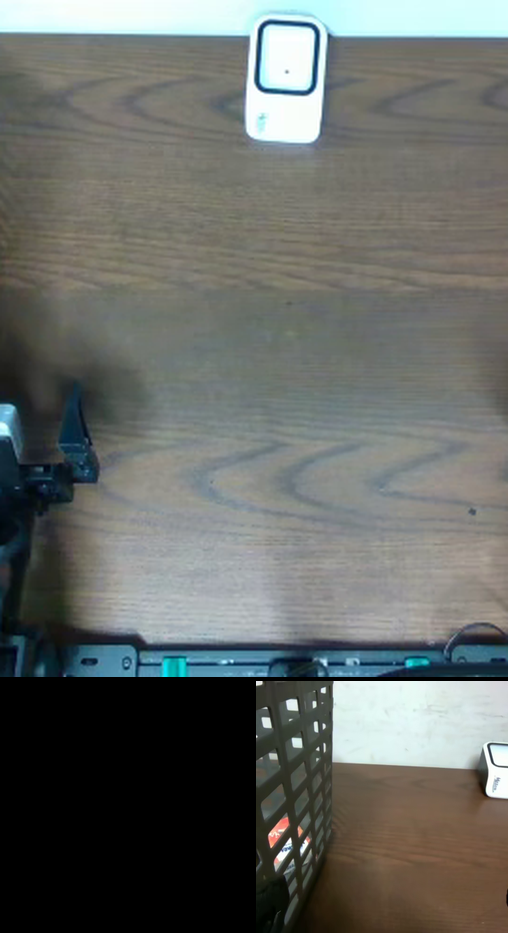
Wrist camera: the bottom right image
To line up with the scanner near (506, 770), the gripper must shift right.
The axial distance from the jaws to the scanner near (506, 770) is 38 cm.
